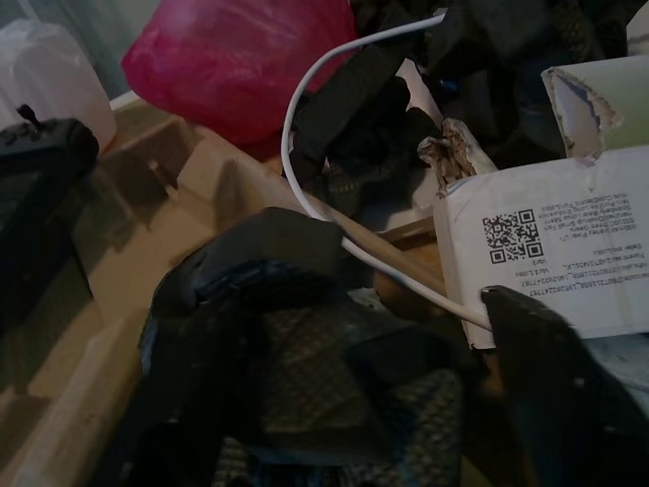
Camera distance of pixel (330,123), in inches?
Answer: About 8.4 inches from the camera.
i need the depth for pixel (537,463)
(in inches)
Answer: 2.9 inches from the camera.
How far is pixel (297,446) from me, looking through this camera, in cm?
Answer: Close to 9.4 centimeters.
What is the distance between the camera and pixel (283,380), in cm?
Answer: Around 10.1 centimeters.
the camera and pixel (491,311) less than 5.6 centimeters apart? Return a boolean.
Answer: False
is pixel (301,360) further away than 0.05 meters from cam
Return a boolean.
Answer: True
